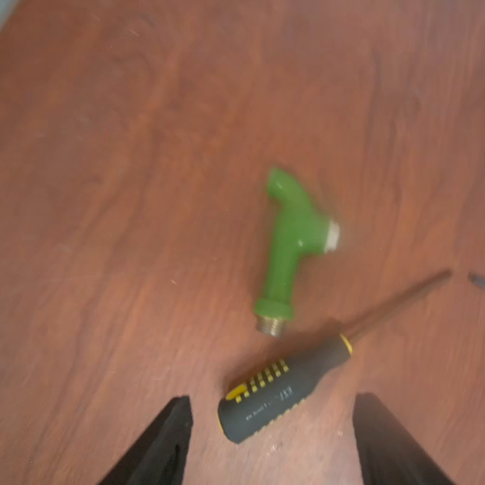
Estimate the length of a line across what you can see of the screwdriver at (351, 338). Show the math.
Real size ≈ 19.2 cm
Edge pixels: (221, 426), (451, 273)
Apparent size = √((451 - 221)² + (426 - 273)²) = 276 px
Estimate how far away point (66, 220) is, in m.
0.19
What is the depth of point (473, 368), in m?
0.20
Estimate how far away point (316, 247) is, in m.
0.18
